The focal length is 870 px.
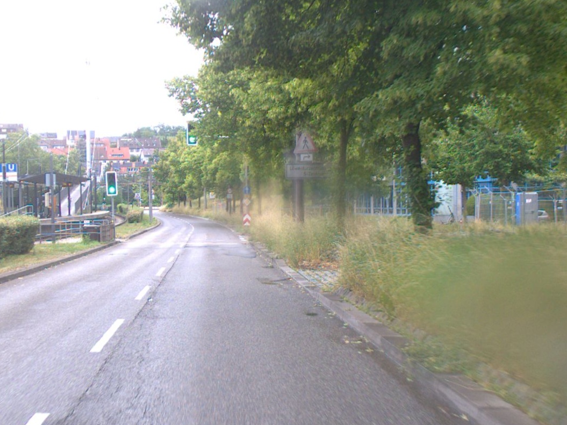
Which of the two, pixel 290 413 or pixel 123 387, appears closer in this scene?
pixel 290 413

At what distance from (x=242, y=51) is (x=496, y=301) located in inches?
299

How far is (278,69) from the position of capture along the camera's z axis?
1588 centimetres

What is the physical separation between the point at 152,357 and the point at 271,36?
6596mm

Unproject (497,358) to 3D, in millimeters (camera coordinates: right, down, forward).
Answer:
(1878, 1220, 7747)

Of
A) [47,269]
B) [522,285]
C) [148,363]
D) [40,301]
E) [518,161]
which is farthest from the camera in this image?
[518,161]

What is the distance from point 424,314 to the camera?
399 inches

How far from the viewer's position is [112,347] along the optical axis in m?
9.88

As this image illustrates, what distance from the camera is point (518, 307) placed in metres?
7.00

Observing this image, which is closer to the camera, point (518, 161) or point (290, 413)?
point (290, 413)

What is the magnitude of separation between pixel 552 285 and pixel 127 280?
574 inches

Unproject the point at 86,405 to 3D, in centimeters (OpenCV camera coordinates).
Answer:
(-158, 148, 685)

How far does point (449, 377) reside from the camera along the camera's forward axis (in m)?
7.80

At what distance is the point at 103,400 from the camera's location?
23.7ft

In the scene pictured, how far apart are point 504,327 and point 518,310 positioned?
0.62m

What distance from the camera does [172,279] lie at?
2038 cm

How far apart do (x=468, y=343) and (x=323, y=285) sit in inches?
407

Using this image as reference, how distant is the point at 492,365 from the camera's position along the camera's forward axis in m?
7.37

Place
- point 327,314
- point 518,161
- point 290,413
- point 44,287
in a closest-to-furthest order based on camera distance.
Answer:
point 290,413 < point 327,314 < point 44,287 < point 518,161

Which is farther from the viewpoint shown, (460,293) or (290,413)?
(460,293)

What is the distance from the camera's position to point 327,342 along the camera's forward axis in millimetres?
10636

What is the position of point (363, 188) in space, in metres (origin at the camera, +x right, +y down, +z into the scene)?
(3.27, -0.93, 35.79)

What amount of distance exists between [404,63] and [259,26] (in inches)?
100
